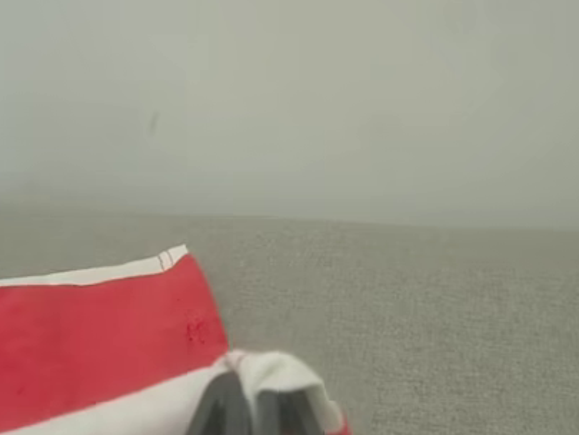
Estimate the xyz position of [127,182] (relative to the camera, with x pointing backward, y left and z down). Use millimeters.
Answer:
(-616, 138, -28)

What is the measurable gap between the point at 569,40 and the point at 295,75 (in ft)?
0.61

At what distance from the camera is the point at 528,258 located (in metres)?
0.45

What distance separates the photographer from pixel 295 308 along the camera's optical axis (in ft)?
1.30

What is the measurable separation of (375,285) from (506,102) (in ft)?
0.61

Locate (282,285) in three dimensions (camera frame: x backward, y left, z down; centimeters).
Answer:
(-42.0, 0.4, 4.1)

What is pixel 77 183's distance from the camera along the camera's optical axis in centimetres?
62.8

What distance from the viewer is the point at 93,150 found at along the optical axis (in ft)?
2.00

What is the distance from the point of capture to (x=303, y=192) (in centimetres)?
58.6

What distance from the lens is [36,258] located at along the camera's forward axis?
447 millimetres

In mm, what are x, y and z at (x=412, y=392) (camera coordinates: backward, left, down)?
(-331, -60, 84)

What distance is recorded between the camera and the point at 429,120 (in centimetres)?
53.6

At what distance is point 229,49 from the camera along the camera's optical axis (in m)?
0.55

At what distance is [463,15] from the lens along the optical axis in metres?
0.50
